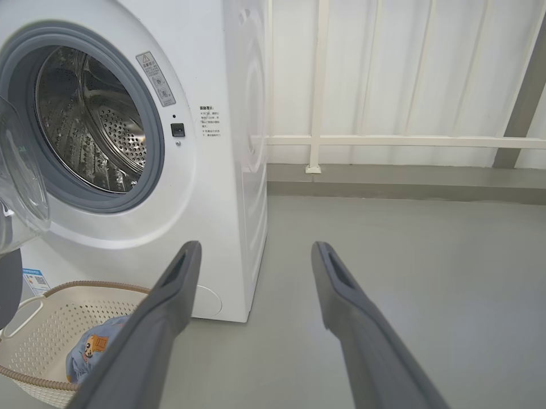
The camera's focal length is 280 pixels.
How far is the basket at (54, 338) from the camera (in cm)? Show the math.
Physical size ≈ 22.9 cm
Endpoints: (20, 386), (96, 282)
Size in pixels = sqrt((96 - 20)^2 + (386 - 282)^2) = 129 px
Depth = focal length * physical size / size in pixels = 280 * 22.9 / 129 = 49.7 cm
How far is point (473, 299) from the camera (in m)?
0.685
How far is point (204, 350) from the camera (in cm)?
60.5
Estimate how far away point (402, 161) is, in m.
1.364
